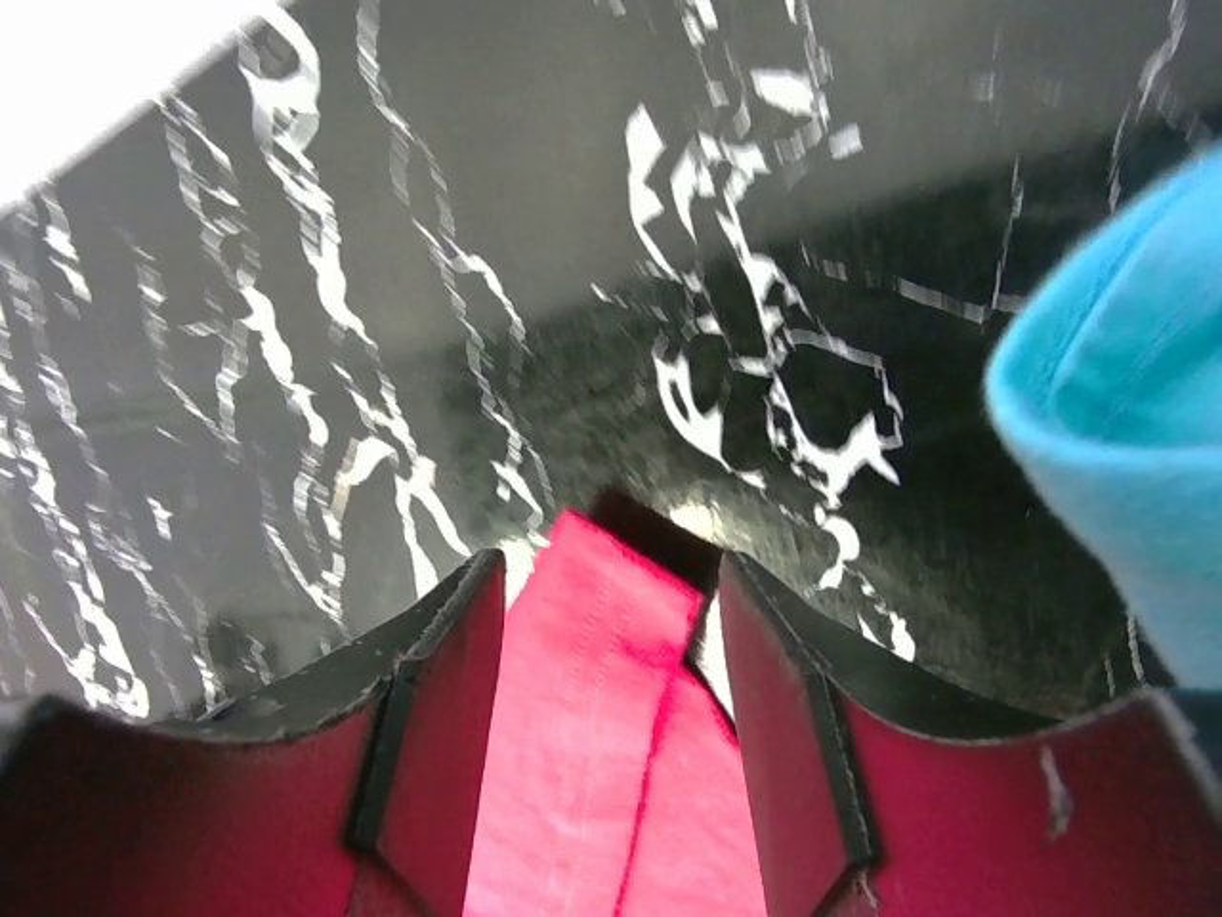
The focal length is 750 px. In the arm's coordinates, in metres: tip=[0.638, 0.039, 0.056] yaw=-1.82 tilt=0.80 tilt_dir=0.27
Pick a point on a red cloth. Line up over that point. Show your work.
Red cloth: pixel (613, 807)
Spot straight below the gripper: (685, 517)
Gap right in the image ≈ -0.021 m
Gap up in the image ≈ -0.087 m
Image right, in the arm's axes = (cos(yaw), sin(yaw)) = (cos(-1.82), sin(-1.82)) = (-0.247, -0.969)
Image up, in the arm's axes = (-sin(yaw), cos(yaw)) = (0.969, -0.247)
Move = gap right × image right + gap up × image up = -0.021 × (-0.247, -0.969) + (-0.087) × (0.969, -0.247) = (-0.079, 0.042) m
Target = tip + move = (0.638, 0.039) + (-0.079, 0.042) = (0.559, 0.081) m
Distance to move = √((-0.079)² + 0.042²) = 0.089 m
Lined up before moving (within 0.02 m)? 0.089 ≥ 0.02, so no
